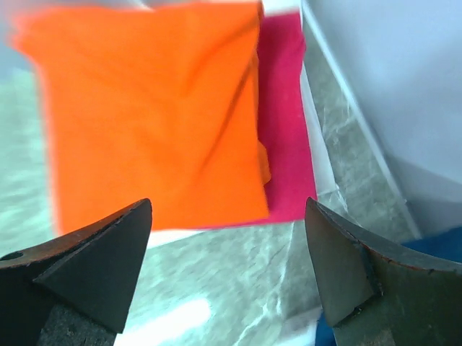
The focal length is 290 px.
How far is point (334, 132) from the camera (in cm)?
33.5
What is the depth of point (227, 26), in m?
0.215
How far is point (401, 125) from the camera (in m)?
0.304
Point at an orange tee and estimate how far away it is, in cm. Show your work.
Position in the image: (149, 100)
Edge pixels: (45, 121), (256, 111)
Apparent size = √((256 − 45)² + (121 − 111)²) = 211 px
Physical size ≈ 19.1 cm
Depth = focal length × physical size ÷ apparent size = 290 × 19.1 ÷ 211 = 26.3 cm
